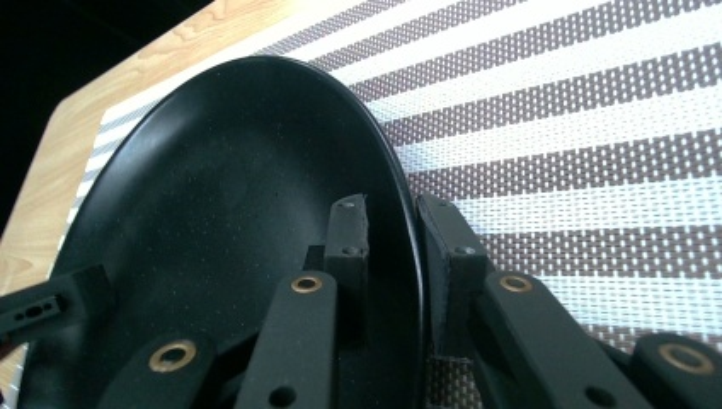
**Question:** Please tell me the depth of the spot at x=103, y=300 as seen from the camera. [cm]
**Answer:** 17.2

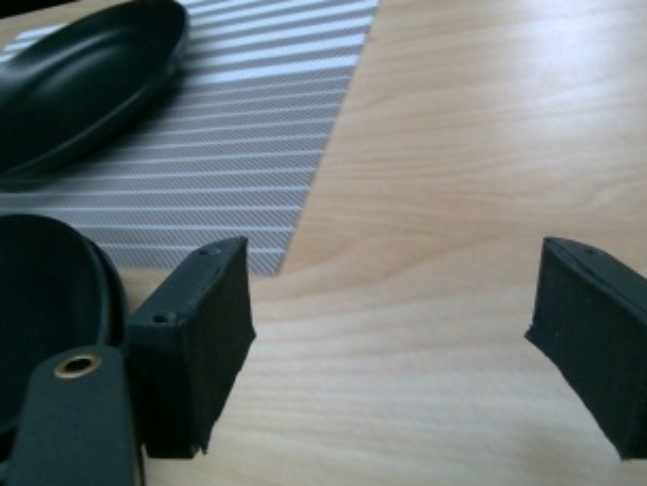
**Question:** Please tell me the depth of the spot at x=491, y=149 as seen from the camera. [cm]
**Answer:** 20.5

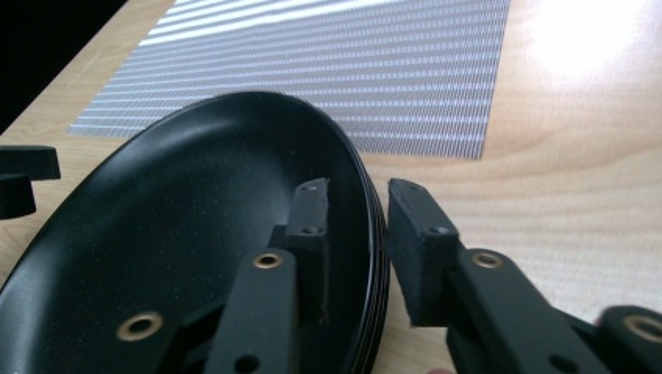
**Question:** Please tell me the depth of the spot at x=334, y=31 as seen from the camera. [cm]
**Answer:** 28.4

